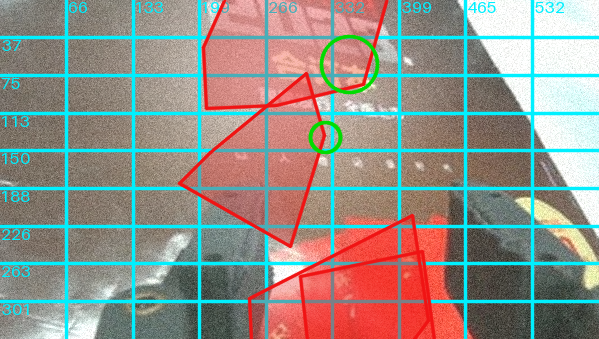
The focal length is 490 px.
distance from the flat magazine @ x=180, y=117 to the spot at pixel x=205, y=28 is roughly 4 centimeters
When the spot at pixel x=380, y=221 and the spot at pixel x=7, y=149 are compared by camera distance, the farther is the spot at pixel x=380, y=221.
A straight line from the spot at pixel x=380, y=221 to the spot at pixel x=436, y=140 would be 5 centimeters long.
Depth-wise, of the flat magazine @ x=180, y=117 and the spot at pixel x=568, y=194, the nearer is the flat magazine @ x=180, y=117.
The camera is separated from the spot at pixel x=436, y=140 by 18 centimeters.
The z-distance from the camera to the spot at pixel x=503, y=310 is 7 centimeters.
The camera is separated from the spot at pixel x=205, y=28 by 16 centimeters.
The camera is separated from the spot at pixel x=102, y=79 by 13 centimeters.
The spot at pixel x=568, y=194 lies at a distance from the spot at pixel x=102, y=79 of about 18 centimeters.
